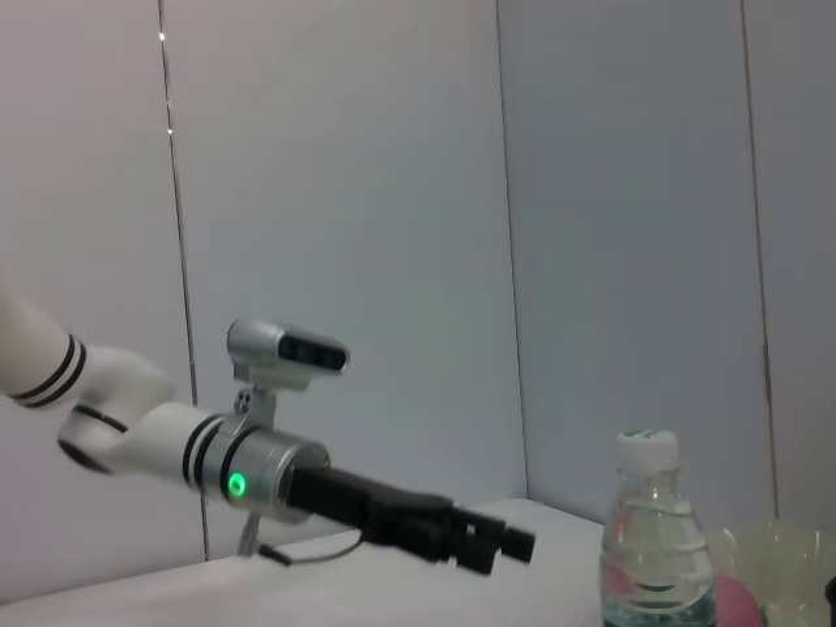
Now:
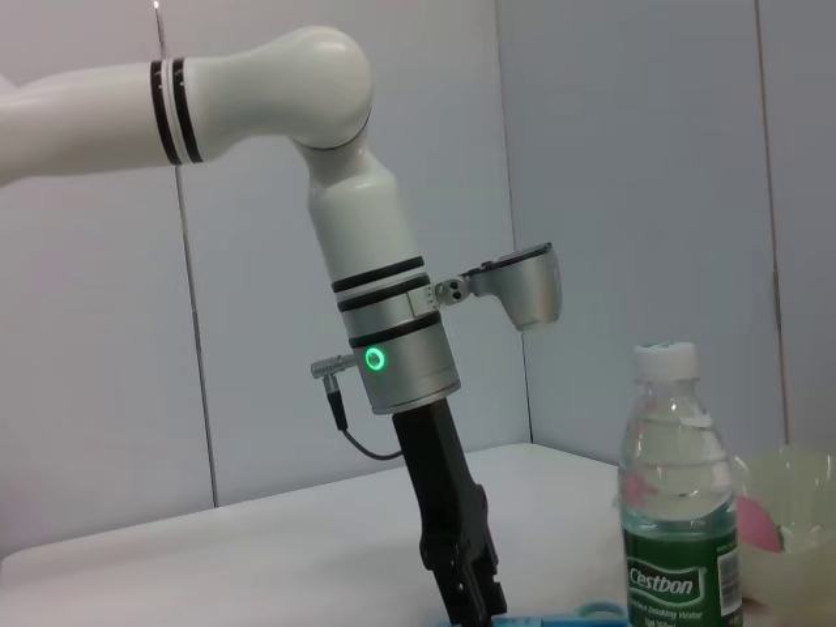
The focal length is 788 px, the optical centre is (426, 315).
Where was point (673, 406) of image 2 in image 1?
[654, 495]
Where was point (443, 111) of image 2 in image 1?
[444, 170]
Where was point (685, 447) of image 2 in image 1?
[665, 536]
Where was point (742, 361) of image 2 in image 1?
[733, 430]
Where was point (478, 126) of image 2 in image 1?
[478, 184]
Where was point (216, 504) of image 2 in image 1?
[207, 557]
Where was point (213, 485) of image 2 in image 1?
[206, 538]
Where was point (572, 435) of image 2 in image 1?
[567, 493]
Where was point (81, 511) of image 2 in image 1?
[74, 563]
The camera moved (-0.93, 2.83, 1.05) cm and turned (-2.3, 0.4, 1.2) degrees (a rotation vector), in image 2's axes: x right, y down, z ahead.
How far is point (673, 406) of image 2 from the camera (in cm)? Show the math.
Match in image 1: (654, 495)
Lens distortion: small
With the camera's turn undone = (654, 495) rotated by (2.3, -0.4, -1.2) degrees = (650, 457)
Disparity in y = 457 - 406 = 51 px
Pixels from centre = 457 - 315 = 142 px
Depth = (focal length * move down - pixels from centre * move ahead) / disparity = (788 * 2.83 - 142 * 1.05) / 51 = (2230.04 - 149.1) / 51 = 2080.94 / 51 = 40.8 cm
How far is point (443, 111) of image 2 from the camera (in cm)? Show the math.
Match in image 1: (444, 170)
Lens distortion: small
With the camera's turn undone = (444, 170) rotated by (2.3, -0.4, -1.2) degrees = (435, 137)
Disparity in y = 137 - 111 = 26 px
Pixels from centre = 137 - 315 = -178 px
Depth = (focal length * move down - pixels from centre * move ahead) / disparity = (788 * 2.83 - (-178) * 1.05) / 26 = (2230.04 - (-186.9)) / 26 = 2416.94 / 26 = 93.0 cm
